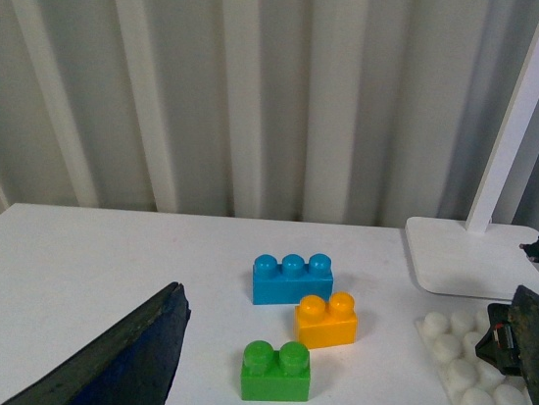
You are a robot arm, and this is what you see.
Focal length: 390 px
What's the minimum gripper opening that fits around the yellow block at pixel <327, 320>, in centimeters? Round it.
7 centimeters
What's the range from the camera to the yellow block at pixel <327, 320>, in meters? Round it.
0.42 meters
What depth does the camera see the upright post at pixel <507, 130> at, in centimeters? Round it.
51 centimeters
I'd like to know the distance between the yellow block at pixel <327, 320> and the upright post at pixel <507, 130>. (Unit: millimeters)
343 millimeters
